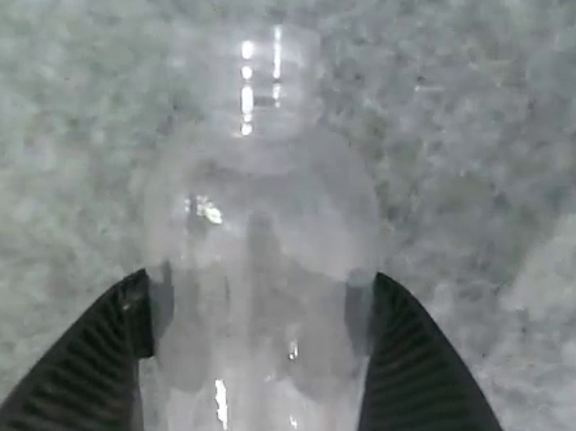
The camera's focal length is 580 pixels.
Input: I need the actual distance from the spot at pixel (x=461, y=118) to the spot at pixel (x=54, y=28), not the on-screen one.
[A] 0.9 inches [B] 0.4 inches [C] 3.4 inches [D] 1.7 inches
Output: C
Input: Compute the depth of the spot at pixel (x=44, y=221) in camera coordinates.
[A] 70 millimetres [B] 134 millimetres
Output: B
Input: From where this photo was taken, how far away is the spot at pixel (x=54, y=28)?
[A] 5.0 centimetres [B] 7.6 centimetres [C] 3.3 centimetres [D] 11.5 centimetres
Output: D
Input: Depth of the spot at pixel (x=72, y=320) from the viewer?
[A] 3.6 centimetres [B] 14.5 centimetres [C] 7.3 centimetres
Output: B
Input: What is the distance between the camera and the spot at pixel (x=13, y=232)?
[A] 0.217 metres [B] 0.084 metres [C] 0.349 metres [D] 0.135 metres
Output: D
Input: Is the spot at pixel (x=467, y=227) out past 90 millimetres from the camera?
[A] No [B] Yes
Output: B
